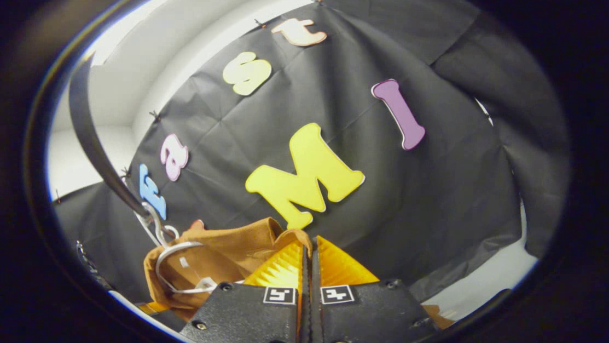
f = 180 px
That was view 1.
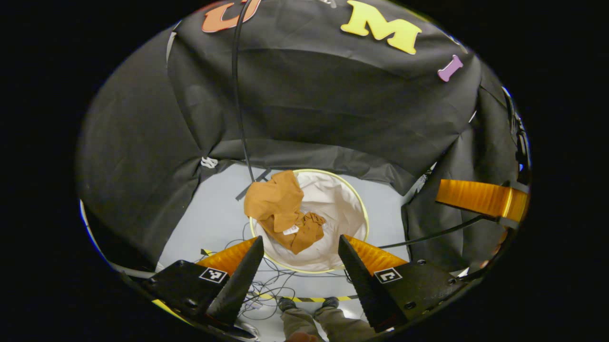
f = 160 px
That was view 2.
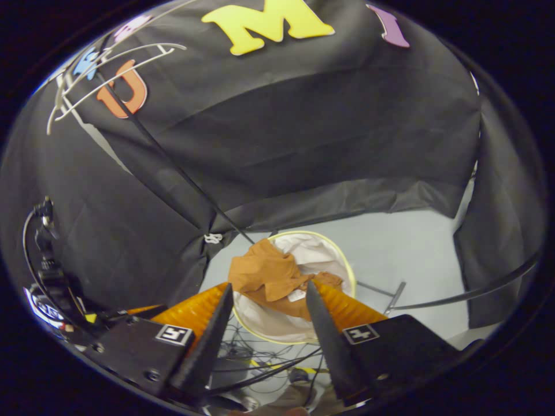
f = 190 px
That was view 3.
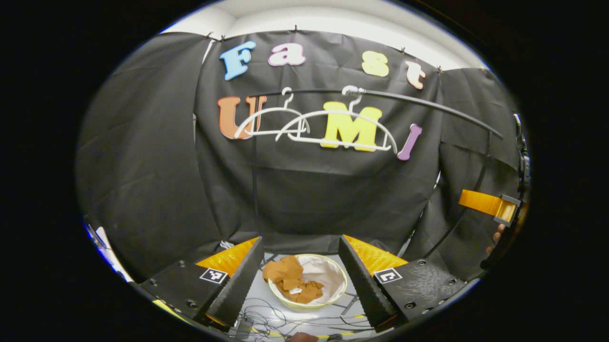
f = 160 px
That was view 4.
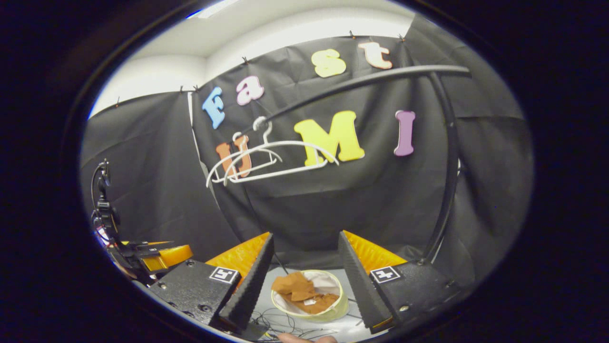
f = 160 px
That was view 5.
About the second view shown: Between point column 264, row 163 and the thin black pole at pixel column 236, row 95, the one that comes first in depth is the thin black pole at pixel column 236, row 95.
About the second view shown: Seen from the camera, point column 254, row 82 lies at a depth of 0.514 metres.
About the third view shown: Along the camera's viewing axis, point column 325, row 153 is 0.723 metres out.
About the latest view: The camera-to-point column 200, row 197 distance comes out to 0.662 metres.
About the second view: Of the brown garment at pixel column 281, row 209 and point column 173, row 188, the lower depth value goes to the brown garment at pixel column 281, row 209.
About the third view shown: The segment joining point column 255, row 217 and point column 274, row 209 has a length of 0.120 metres.
